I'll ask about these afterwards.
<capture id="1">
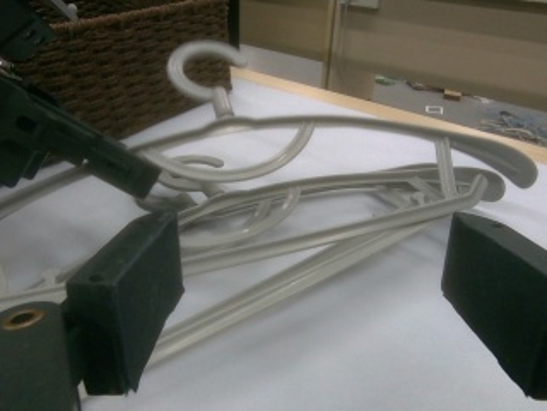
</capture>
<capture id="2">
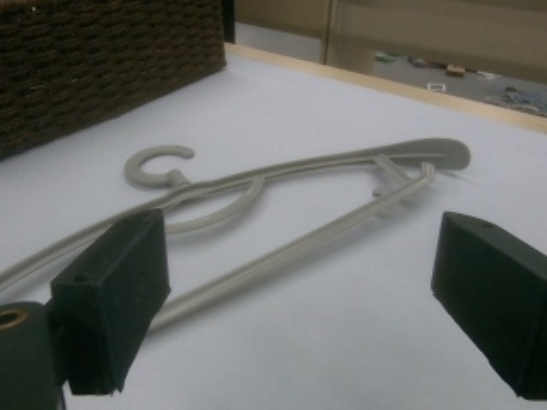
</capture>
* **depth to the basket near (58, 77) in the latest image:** 13.4 inches
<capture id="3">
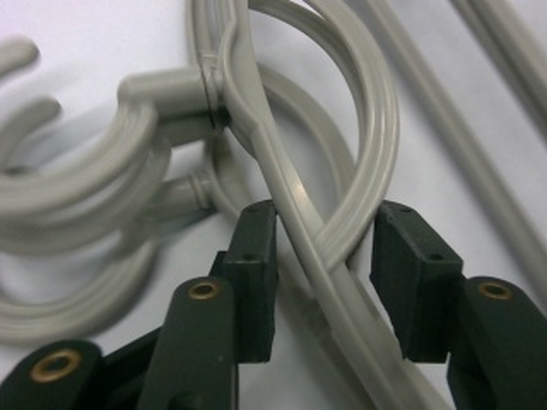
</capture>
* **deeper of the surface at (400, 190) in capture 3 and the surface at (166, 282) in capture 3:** the surface at (400, 190) in capture 3
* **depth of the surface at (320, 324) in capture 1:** 8.9 inches
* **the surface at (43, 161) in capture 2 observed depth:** 13.1 inches
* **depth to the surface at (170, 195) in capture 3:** 4.4 inches
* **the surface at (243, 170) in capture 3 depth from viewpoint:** 5.3 inches
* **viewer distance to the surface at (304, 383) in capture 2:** 7.2 inches
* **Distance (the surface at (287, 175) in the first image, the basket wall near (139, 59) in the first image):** 8.2 inches
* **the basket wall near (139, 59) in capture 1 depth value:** 15.8 inches
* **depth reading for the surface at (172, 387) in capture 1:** 7.7 inches
